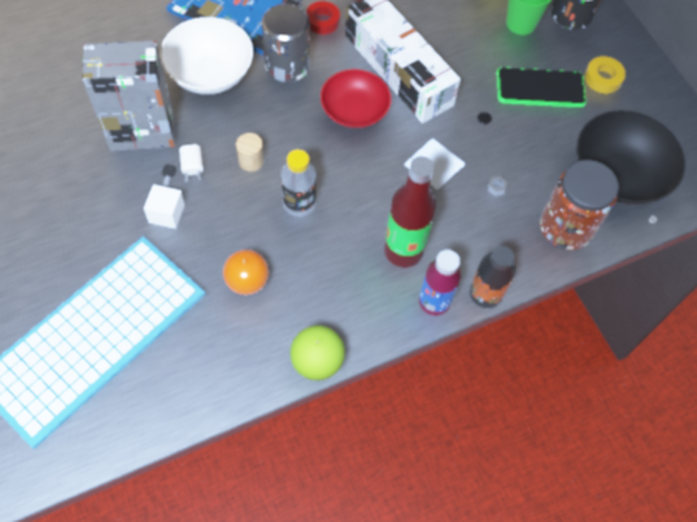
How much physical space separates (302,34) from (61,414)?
0.65 metres

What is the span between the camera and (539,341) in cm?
200.3

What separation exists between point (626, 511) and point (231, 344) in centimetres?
112.7

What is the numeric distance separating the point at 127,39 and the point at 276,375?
2.113 ft

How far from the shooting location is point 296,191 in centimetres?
118.0

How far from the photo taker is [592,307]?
201.2 cm

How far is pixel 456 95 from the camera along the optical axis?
4.343 ft

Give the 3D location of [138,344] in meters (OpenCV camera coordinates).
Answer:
(-0.287, 0.114, 1.134)

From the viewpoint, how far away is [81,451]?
1.08 meters

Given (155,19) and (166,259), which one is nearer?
(166,259)

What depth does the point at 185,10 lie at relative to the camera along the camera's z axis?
4.603ft

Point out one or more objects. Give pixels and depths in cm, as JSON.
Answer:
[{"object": "bowl", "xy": [355, 98], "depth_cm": 134.4}, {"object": "plug", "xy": [191, 160], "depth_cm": 125.7}, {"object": "tile", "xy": [442, 163], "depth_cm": 129.7}]

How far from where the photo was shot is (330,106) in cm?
132.8

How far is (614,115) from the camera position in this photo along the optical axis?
1.30 m

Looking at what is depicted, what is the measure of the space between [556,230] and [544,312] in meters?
0.87

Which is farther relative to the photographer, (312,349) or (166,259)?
(166,259)

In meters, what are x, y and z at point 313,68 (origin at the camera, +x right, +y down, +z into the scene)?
(-0.058, -0.321, 1.372)
